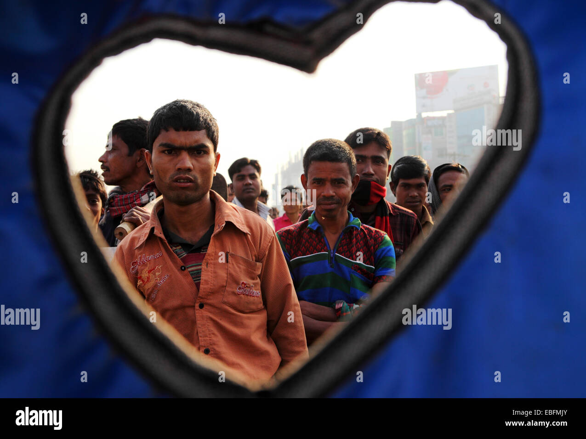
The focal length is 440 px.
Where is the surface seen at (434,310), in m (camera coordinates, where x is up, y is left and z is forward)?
(-0.16, -0.24, 0.75)

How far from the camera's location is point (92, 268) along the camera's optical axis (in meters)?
0.75

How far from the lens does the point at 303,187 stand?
7.05 feet

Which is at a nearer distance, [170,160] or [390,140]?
[170,160]

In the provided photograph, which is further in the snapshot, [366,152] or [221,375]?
[366,152]

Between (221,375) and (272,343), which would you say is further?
(272,343)

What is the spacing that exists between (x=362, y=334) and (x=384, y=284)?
100 mm

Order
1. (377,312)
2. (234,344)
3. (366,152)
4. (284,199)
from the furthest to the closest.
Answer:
(284,199)
(366,152)
(234,344)
(377,312)

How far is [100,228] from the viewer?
2180 mm

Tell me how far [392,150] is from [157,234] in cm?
167

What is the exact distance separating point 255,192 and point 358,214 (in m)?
1.75

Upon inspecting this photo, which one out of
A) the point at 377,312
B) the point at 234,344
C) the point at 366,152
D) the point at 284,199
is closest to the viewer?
the point at 377,312

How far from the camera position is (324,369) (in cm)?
74

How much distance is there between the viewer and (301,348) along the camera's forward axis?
150cm

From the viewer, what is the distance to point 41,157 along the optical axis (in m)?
0.76

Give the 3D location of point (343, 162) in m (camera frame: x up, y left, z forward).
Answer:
(0.26, -0.23, 1.98)

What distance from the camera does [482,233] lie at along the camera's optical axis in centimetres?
75

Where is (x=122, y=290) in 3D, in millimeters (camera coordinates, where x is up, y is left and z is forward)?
(-124, 299, 761)

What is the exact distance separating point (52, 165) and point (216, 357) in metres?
0.74

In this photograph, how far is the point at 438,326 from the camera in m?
0.76

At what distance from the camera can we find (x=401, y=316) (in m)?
0.74

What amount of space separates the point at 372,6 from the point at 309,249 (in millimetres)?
1286

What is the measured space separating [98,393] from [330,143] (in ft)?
5.00
